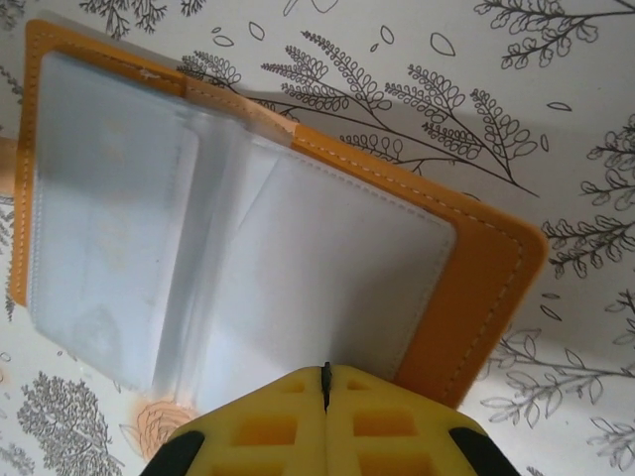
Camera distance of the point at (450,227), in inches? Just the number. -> 3.1
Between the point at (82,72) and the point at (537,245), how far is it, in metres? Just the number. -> 0.126
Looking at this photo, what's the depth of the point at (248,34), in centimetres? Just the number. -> 10.2
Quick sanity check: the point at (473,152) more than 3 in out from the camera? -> Yes.
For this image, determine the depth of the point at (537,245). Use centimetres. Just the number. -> 7.5
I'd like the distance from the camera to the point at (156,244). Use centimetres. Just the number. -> 11.1
